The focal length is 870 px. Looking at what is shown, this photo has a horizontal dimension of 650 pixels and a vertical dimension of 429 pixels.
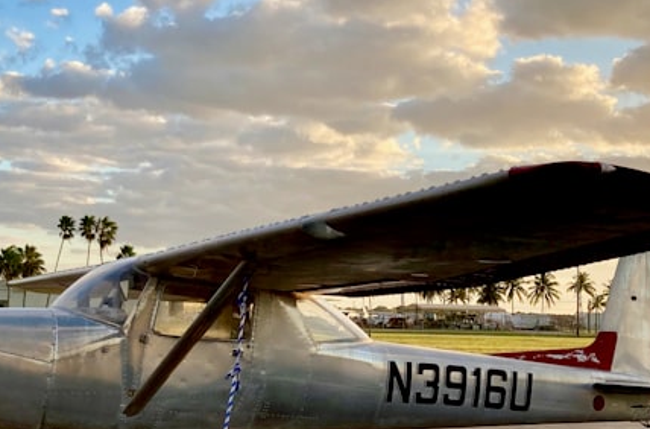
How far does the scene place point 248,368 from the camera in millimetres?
7676

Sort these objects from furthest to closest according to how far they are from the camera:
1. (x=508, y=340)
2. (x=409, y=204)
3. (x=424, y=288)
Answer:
(x=508, y=340), (x=424, y=288), (x=409, y=204)

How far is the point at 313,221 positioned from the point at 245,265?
105cm

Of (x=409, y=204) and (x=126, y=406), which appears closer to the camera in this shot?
(x=409, y=204)

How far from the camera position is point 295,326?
26.3ft

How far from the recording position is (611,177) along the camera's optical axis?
4.80m

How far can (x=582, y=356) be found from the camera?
9.67 metres

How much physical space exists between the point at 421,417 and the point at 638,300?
10.9ft

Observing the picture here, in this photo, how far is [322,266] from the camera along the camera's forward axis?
7.30 m

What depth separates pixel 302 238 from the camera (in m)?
6.37

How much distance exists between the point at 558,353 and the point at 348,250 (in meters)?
3.92

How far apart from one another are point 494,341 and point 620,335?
56550 millimetres

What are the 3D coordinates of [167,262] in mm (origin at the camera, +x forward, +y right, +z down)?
(7296, -1332, 415)

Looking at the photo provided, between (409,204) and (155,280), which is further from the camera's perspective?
(155,280)

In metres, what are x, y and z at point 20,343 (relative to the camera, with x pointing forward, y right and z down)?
(6.93, -2.47, 1.05)

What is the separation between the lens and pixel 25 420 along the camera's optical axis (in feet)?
22.8

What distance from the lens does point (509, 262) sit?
7368 millimetres

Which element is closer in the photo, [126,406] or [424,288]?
[126,406]

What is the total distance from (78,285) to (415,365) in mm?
3275

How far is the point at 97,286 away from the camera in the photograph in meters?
7.63

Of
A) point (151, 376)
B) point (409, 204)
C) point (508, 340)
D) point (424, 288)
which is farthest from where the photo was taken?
point (508, 340)

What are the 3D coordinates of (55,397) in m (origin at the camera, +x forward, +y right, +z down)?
(7.02, -2.22, 1.51)

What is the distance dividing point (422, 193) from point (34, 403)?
3.71m
